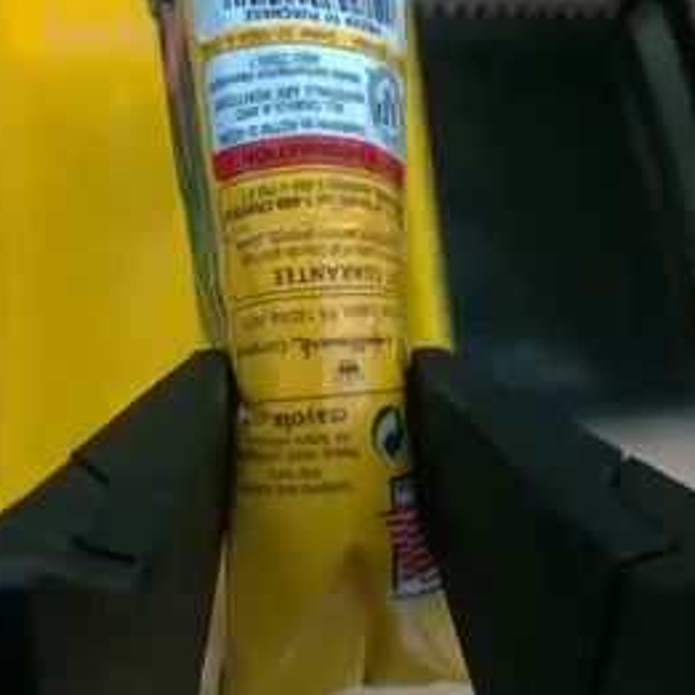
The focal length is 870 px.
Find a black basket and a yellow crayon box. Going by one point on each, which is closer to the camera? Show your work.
Black basket: at (637, 198), depth ≈ 27.0 cm
Yellow crayon box: at (312, 299), depth ≈ 9.3 cm
Compare the depths: 9.3 < 27.0
Closer to the camera: yellow crayon box
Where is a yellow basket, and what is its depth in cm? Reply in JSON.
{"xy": [25, 248], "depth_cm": 23.4}
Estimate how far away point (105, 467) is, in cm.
7.2
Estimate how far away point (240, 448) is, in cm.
9.3
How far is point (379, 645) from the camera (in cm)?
8.9
